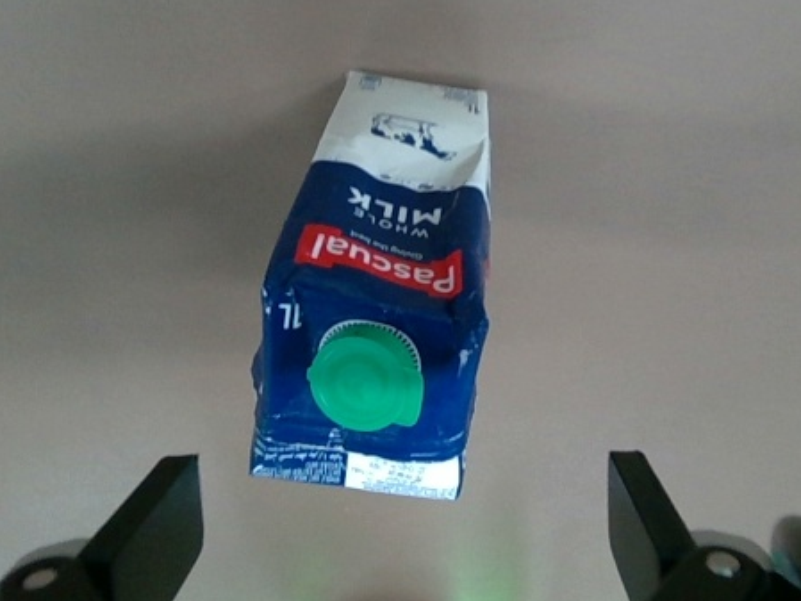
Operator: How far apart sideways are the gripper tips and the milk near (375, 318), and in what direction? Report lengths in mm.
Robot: I'd say 12 mm left.
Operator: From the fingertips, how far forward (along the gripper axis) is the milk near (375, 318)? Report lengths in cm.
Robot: Estimated 5.0 cm.
